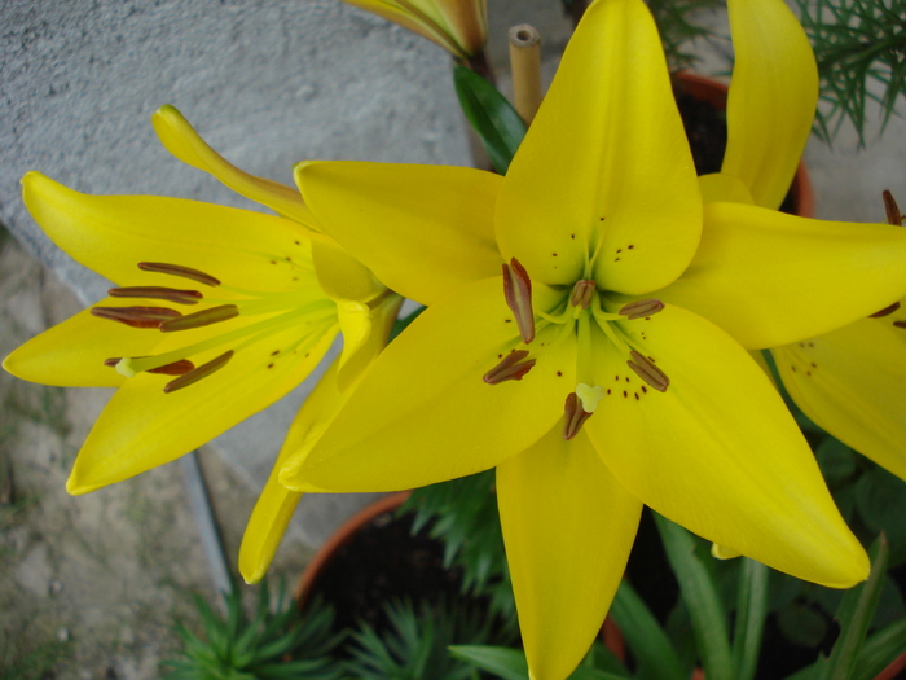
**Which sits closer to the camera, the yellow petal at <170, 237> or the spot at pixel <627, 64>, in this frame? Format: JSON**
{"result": "spot at pixel <627, 64>"}

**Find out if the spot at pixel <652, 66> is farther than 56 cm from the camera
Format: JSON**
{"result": false}

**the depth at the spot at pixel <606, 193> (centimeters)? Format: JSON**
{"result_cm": 25.7}

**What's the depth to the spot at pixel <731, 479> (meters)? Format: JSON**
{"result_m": 0.259}

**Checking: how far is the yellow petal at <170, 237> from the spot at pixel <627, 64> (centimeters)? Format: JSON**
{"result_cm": 13.6}

